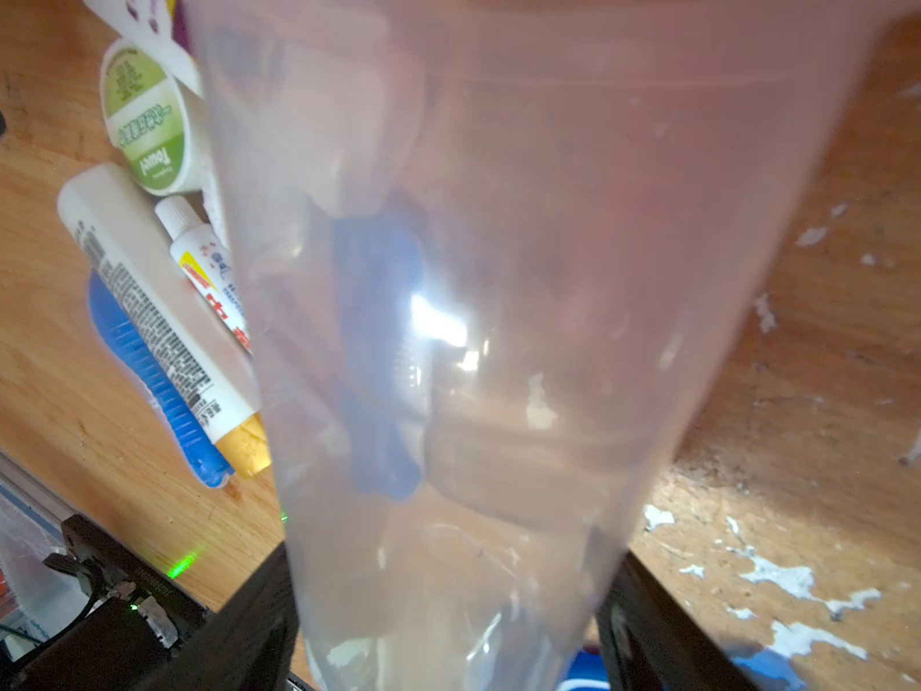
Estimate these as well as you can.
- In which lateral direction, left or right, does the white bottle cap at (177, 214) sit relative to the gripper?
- With respect to the fingers, the white bottle cap at (177, 214) is located on the left.
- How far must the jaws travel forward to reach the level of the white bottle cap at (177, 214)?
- Along the gripper's pointing direction, the white bottle cap at (177, 214) lies ahead of the fingertips by 0.076 meters.
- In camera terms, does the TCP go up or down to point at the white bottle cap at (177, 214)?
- Seen from the hand camera, aiming at the white bottle cap at (177, 214) calls for a shift up.
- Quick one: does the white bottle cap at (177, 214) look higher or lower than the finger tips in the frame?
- The white bottle cap at (177, 214) is higher in the frame.
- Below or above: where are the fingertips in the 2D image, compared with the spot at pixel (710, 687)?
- In the 2D image, the fingertips are above the spot at pixel (710, 687).
